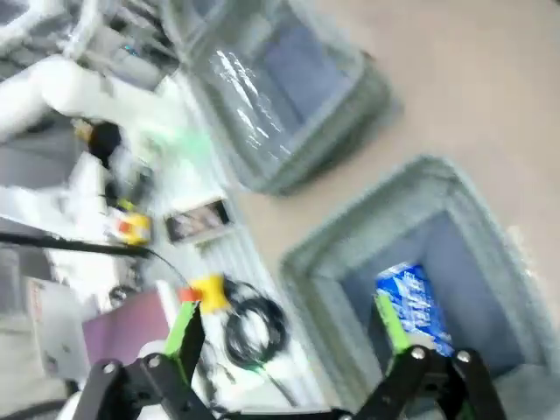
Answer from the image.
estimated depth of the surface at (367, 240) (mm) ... 366
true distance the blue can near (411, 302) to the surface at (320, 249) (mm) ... 123
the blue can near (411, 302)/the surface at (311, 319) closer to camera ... blue can near (411, 302)
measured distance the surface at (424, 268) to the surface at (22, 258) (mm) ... 3351
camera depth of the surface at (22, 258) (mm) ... 2329
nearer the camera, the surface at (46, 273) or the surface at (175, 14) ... surface at (175, 14)
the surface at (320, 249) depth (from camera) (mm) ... 367
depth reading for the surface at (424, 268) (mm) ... 325
